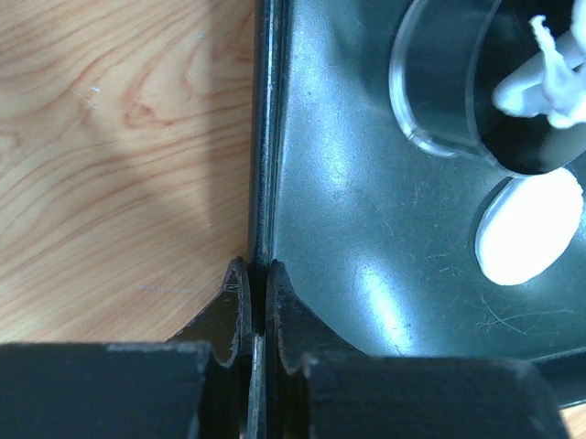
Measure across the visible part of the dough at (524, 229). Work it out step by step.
Actual size ≈ 5.8 cm
Opposite edges: (484, 274), (573, 176)
Size in the image = √((573 - 484)² + (274 - 176)²) = 132 px
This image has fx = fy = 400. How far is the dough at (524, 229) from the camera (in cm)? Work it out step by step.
Depth = focal length · actual size / size in the image = 400 · 5.8 / 132 = 17.6 cm
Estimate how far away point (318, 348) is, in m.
0.07
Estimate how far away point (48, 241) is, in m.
0.13
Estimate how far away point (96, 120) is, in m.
0.12
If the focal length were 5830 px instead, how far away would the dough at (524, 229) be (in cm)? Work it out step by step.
Depth = focal length · actual size / size in the image = 5830 · 5.8 / 132 = 256.2 cm
